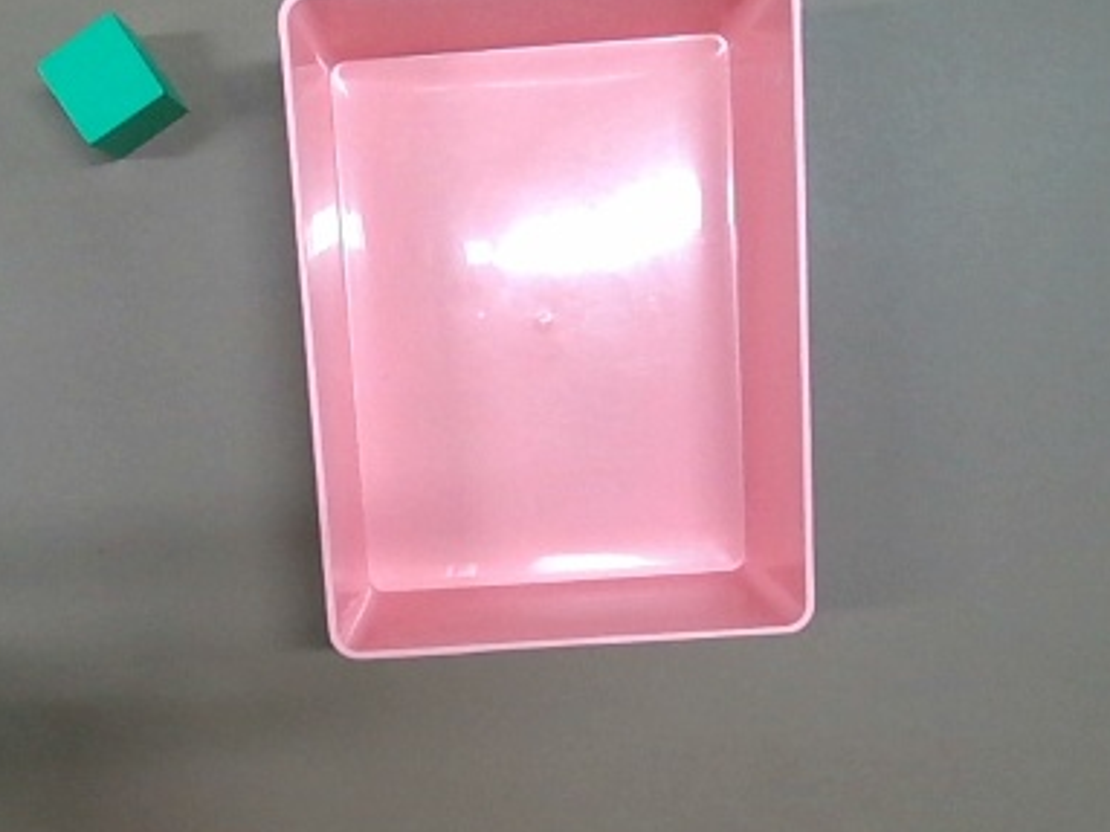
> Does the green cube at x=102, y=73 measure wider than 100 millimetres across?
no
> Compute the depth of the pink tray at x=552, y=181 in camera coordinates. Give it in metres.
Its depth is about 0.615 metres.
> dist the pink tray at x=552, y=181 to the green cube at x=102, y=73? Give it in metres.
Around 0.240 metres, point to point.
